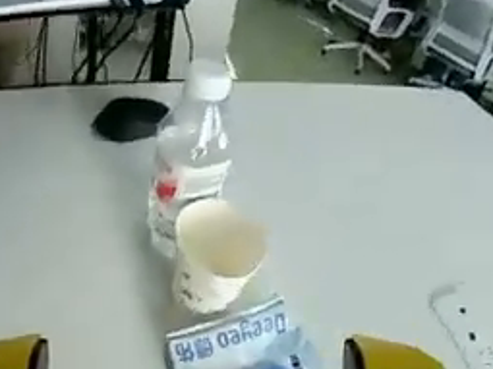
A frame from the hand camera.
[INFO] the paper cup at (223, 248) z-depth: 27.9 centimeters
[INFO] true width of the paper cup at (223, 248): 6.0 centimeters
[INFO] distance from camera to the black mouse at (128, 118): 48.4 centimeters
